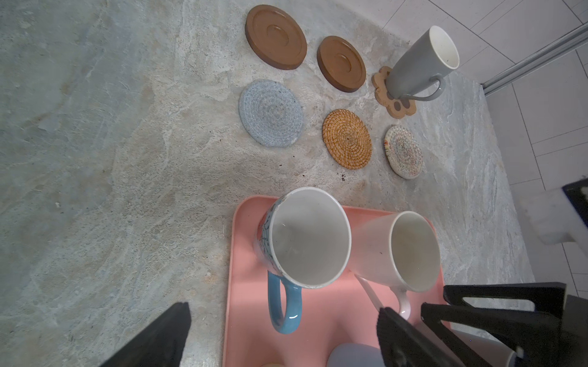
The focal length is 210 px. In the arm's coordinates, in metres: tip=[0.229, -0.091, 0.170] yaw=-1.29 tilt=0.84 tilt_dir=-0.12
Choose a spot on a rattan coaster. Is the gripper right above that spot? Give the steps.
Rattan coaster: at (346, 135)
Spot straight below the gripper: (226, 283)
Offset right in the image ≈ 0.194 m
Offset up in the image ≈ 0.222 m
Image right, in the arm's axes = (cos(yaw), sin(yaw)) = (cos(-1.29), sin(-1.29)) = (0.277, -0.961)
Image up, in the arm's axes = (-sin(yaw), cos(yaw)) = (0.961, 0.277)
Move = offset right × image right + offset up × image up = 0.194 × (0.277, -0.961) + 0.222 × (0.961, 0.277) = (0.267, -0.125) m
New position = tip + move = (0.229, -0.091) + (0.267, -0.125) = (0.496, -0.216) m
Distance to move = √(0.267² + (-0.125)²) = 0.295 m
Lined up (within 0.02 m)? 0.295 ≥ 0.02, so no
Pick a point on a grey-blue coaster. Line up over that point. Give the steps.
Grey-blue coaster: at (270, 110)
Spot straight below the gripper: (226, 283)
Offset right in the image ≈ 0.048 m
Offset up in the image ≈ 0.229 m
Image right, in the arm's axes = (cos(yaw), sin(yaw)) = (cos(-1.29), sin(-1.29)) = (0.277, -0.961)
Image up, in the arm's axes = (-sin(yaw), cos(yaw)) = (0.961, 0.277)
Move = offset right × image right + offset up × image up = 0.048 × (0.277, -0.961) + 0.229 × (0.961, 0.277) = (0.233, 0.017) m
New position = tip + move = (0.229, -0.091) + (0.233, 0.017) = (0.462, -0.074) m
Distance to move = √(0.233² + 0.017²) = 0.234 m
Lined up before the move (within 0.02 m)? 0.234 ≥ 0.02, so no
